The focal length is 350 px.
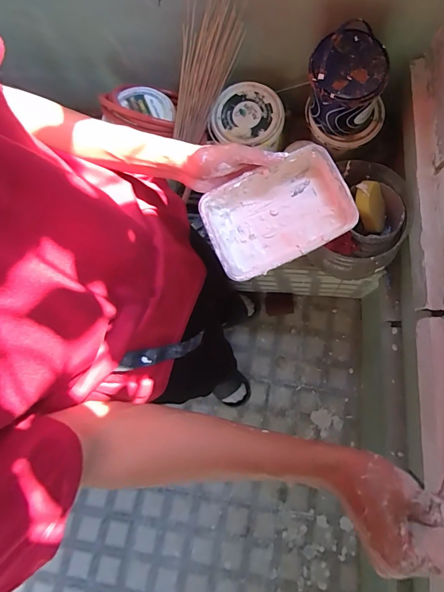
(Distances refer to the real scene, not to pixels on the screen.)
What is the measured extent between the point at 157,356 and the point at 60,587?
1306 mm

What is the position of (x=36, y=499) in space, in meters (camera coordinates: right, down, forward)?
(-0.125, 0.136, 0.323)

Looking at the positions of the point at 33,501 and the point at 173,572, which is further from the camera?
the point at 173,572

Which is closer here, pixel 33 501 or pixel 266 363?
pixel 33 501

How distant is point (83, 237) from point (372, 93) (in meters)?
0.541

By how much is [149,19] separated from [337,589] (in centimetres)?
168.2

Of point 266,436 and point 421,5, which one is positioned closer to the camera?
point 266,436

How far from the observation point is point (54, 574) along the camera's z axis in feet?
4.837

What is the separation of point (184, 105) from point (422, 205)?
1.779 feet

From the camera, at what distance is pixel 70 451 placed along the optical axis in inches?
14.40

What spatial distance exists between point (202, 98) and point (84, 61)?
14.17 inches

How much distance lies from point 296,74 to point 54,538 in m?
0.909

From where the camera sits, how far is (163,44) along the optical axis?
0.730m

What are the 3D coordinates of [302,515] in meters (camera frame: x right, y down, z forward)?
(0.295, 0.695, 1.323)

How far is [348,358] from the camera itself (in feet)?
4.378

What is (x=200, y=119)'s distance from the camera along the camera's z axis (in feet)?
2.474

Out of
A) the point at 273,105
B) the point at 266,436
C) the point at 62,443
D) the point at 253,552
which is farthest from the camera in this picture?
the point at 253,552

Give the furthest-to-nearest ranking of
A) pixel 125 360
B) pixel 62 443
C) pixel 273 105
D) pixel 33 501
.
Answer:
pixel 273 105
pixel 125 360
pixel 62 443
pixel 33 501

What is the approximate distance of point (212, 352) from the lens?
0.934 meters

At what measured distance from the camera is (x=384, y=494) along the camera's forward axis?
341mm

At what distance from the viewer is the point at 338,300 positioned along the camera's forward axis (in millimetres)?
1352

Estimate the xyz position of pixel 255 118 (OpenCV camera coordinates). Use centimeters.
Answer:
(8.2, -43.3, 76.4)

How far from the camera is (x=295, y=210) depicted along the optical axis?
419 millimetres
